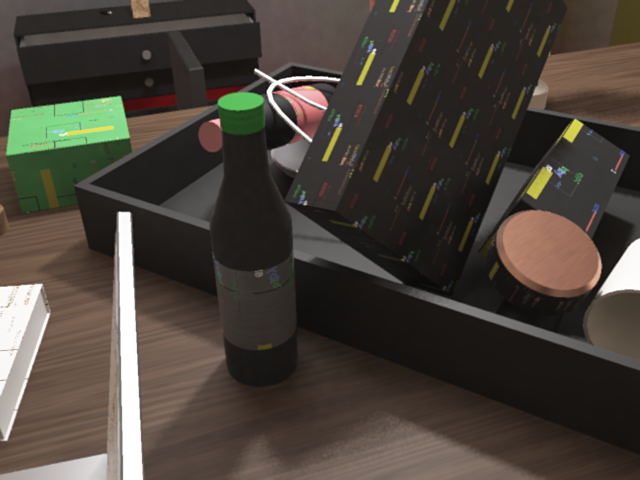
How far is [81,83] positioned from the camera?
2.245m

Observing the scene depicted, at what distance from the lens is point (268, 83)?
36.36 inches

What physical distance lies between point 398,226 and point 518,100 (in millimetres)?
192

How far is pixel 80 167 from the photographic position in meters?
0.783

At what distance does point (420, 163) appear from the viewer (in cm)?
56.4

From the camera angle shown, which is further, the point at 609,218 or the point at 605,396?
the point at 609,218

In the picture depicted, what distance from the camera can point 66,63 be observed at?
2.104m

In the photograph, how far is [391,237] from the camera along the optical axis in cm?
55.5

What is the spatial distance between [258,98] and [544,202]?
29.0 cm

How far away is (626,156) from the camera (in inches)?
28.67

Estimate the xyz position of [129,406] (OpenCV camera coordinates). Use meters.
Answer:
(-0.075, 0.065, 0.274)

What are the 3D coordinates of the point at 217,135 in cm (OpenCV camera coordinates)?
(-9.9, -10.1, 67.6)

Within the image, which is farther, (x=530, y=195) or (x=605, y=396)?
(x=530, y=195)

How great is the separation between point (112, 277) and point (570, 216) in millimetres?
434

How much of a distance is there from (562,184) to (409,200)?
174 mm

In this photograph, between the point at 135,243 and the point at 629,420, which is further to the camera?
the point at 135,243

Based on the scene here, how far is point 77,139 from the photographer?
0.779m
